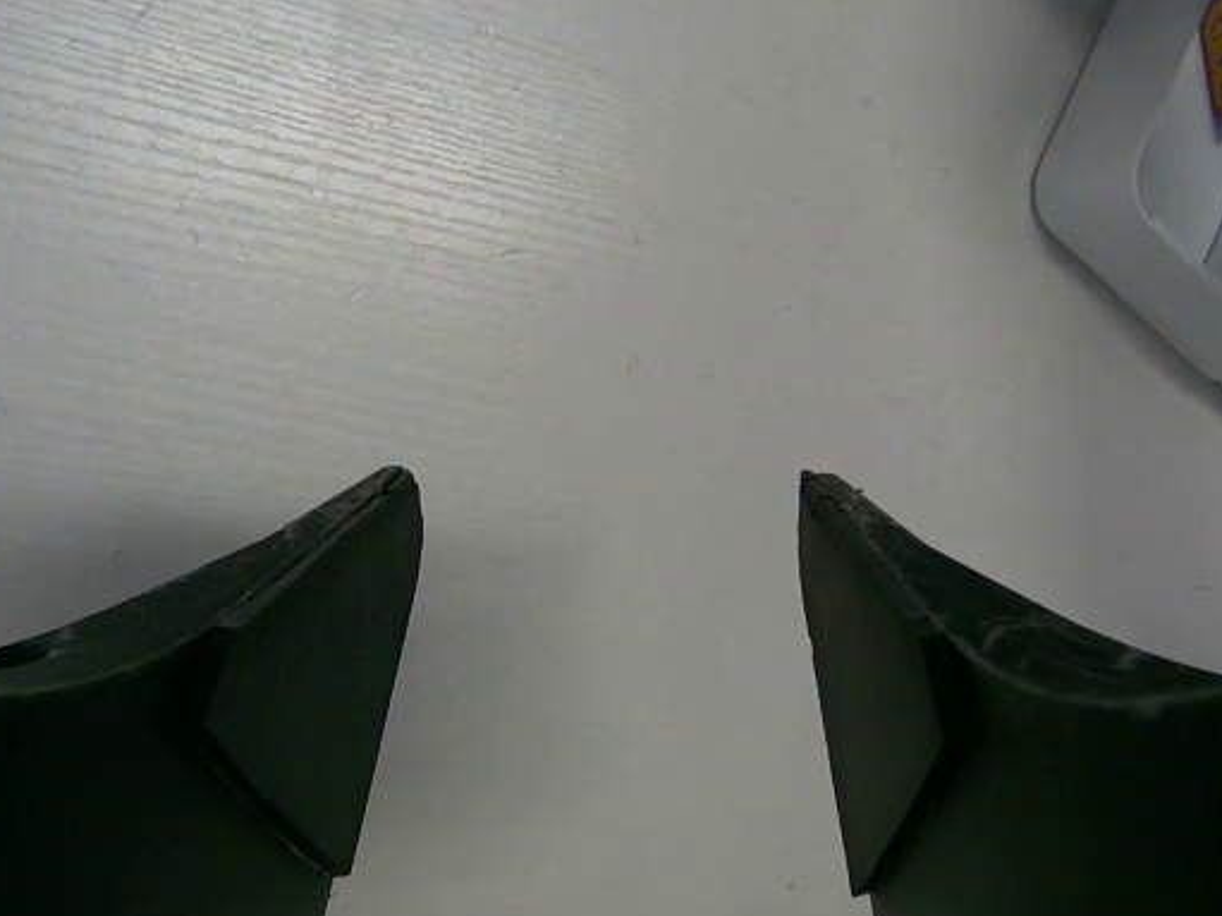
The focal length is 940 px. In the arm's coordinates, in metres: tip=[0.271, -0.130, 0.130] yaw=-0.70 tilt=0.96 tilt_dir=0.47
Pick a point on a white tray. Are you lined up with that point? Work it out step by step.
White tray: at (1192, 216)
Spot straight below the gripper: (411, 437)
Offset right in the picture: about 0.323 m
Offset up in the picture: about 0.080 m
Picture right, in the arm's axes = (cos(yaw), sin(yaw)) = (cos(-0.70), sin(-0.70)) = (0.765, -0.644)
Picture up, in the arm's axes = (-sin(yaw), cos(yaw)) = (0.644, 0.765)
Move = offset right * picture right + offset up * picture up = 0.323 * (0.765, -0.644) + 0.080 * (0.644, 0.765) = (0.299, -0.147) m
Goal = tip + move = (0.271, -0.130) + (0.299, -0.147) = (0.570, -0.277) m
Distance to move = sqrt(0.299^2 + (-0.147)^2) = 0.333 m
Lined up (within 0.02 m)? 0.333 >= 0.02, so no
